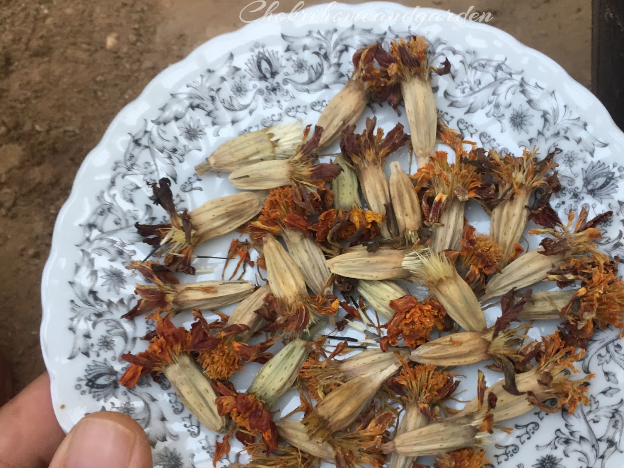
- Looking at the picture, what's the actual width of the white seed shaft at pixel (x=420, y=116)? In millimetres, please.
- 7 millimeters
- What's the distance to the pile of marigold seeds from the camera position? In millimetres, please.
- 188 millimeters
